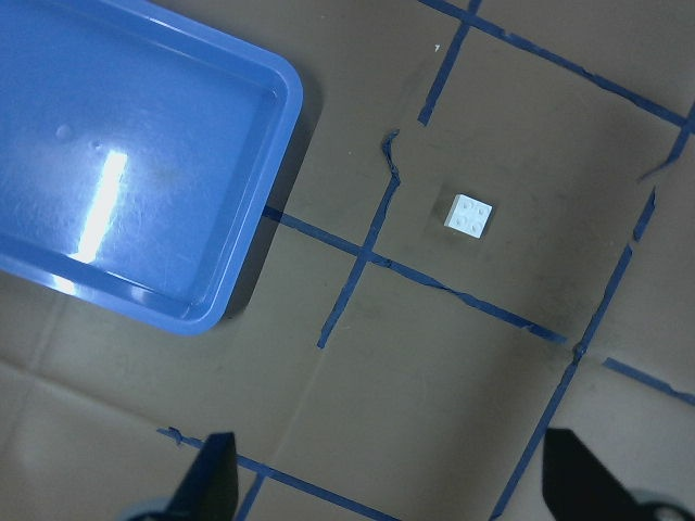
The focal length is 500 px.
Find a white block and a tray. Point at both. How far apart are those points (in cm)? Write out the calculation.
White block: pixel (469, 214), depth ≈ 46.6 cm
Tray: pixel (148, 122), depth ≈ 46.4 cm
Offset across the image ≈ 31.0 cm
Depth offset = 46.6 − 46.4 = 0.2 cm
Distance = √(offset across the image² + depth offset²) = √(31.0² + 0.2²) = 31.0 cm
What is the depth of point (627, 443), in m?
0.52
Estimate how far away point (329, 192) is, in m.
0.48
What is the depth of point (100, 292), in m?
0.45
